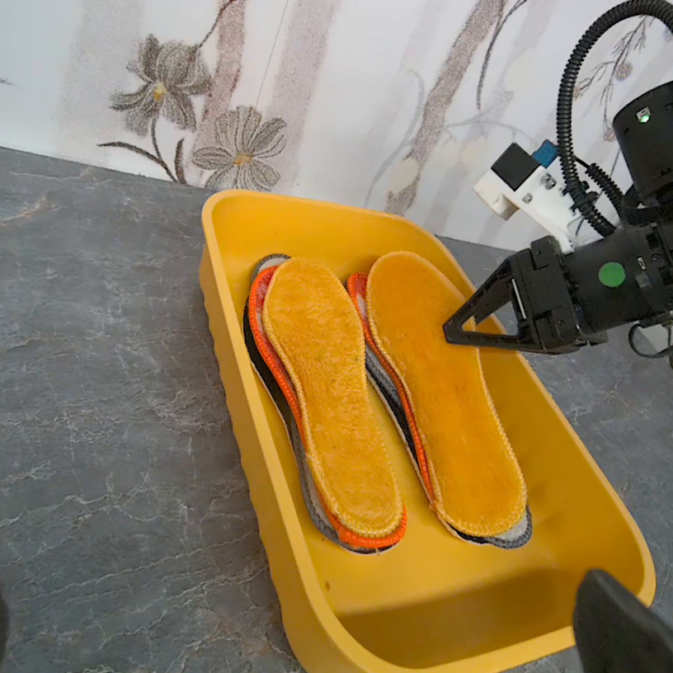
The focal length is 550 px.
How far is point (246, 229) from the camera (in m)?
0.478
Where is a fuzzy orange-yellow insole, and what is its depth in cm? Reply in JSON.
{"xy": [411, 299], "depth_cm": 46.6}
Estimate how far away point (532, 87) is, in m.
0.655
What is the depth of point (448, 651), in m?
0.309
